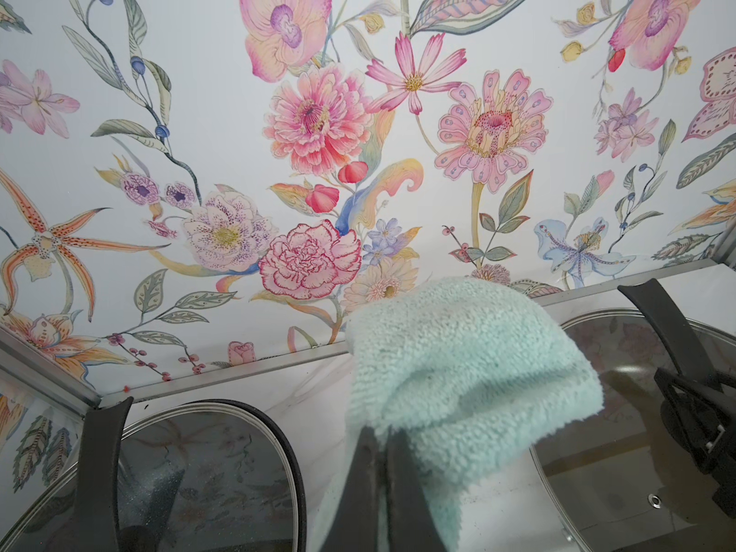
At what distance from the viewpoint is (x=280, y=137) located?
354 mm

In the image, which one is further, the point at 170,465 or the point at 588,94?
the point at 170,465

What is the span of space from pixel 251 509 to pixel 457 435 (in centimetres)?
35.0

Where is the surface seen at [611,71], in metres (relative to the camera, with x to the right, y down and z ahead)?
(0.292, -0.230, 0.351)

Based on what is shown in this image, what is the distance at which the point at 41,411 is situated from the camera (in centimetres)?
51.4

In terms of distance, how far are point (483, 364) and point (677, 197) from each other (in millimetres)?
622

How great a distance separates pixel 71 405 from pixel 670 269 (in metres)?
1.08

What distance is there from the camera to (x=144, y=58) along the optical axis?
29.6 centimetres

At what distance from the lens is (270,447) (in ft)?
1.20

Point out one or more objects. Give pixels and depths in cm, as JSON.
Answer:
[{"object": "cloth", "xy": [463, 373], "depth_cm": 10.2}]

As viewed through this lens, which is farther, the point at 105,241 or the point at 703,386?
the point at 105,241

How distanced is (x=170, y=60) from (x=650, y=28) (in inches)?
20.06

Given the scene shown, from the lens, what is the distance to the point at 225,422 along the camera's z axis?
40.0 cm

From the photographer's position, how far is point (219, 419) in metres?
0.40

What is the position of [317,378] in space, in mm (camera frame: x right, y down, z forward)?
(-80, 154, 507)

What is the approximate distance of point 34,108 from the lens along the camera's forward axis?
12.17 inches

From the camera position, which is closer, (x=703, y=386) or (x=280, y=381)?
(x=703, y=386)

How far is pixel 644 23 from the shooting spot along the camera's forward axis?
12.68 inches
